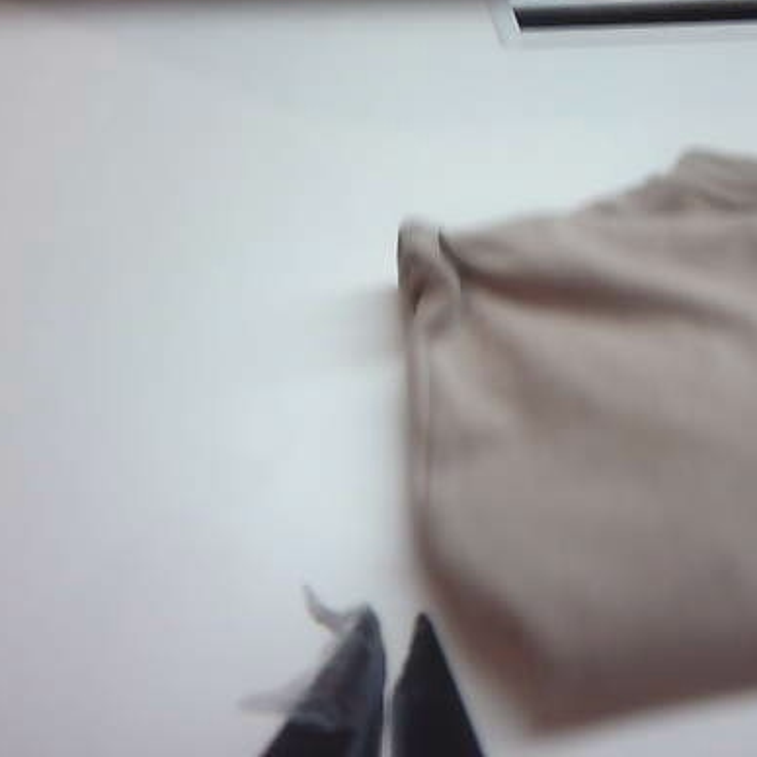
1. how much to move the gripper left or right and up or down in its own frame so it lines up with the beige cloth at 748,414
Right 111 mm, down 126 mm
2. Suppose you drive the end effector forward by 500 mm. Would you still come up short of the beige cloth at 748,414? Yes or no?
No
